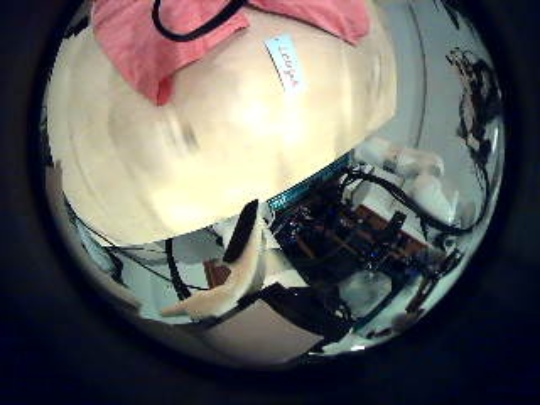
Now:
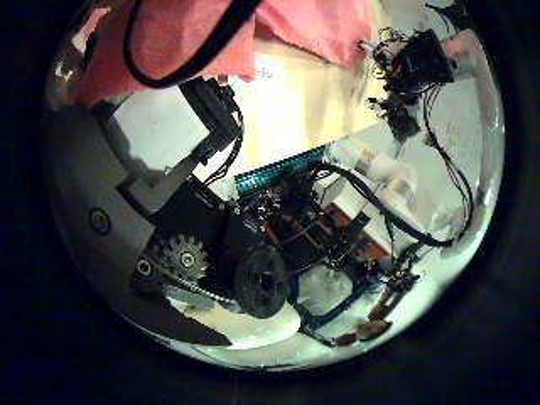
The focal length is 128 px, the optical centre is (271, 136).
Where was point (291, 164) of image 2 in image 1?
[318, 177]
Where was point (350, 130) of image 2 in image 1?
[371, 130]
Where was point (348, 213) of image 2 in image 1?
[379, 213]
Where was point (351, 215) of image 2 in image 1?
[383, 214]
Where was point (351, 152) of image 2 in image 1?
[377, 152]
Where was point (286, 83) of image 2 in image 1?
[306, 99]
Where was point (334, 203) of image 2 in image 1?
[364, 204]
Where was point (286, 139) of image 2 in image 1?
[313, 154]
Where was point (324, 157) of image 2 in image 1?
[350, 162]
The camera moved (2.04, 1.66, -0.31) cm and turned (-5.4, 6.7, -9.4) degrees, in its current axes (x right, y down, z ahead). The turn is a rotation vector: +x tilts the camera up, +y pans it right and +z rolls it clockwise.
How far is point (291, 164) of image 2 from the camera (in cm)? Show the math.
Same point in image 1: (318, 177)
Lens distortion: small
Without the rotation = (318, 177) rotated by (5.4, -6.7, 9.4) degrees = (295, 168)
Parallax in x = 295 - 291 = 4 px, too small to triangulate
Estimated depth: about 38.3 cm
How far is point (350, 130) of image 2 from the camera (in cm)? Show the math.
Same point in image 1: (371, 130)
Lens distortion: too large to triangulate
Estimated depth: about 39.8 cm
